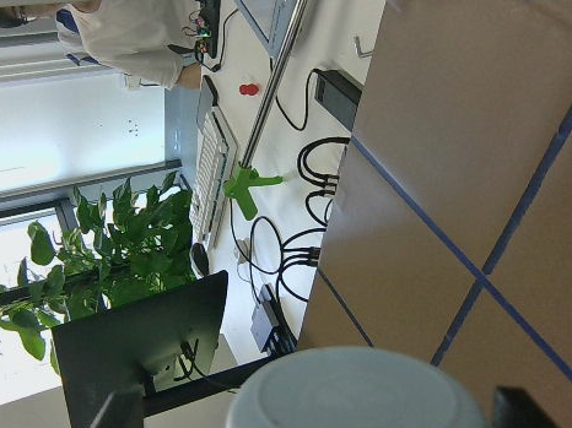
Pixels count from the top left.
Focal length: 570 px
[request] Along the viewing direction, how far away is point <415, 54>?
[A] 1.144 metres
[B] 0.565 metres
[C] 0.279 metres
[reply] [B]
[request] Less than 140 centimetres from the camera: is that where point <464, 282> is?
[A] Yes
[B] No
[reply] [A]
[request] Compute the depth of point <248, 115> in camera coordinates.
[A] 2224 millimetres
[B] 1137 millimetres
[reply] [B]
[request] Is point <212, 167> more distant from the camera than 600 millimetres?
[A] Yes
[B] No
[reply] [A]
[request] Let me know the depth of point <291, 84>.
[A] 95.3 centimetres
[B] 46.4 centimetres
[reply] [A]
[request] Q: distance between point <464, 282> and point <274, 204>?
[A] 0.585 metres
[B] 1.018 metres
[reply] [A]
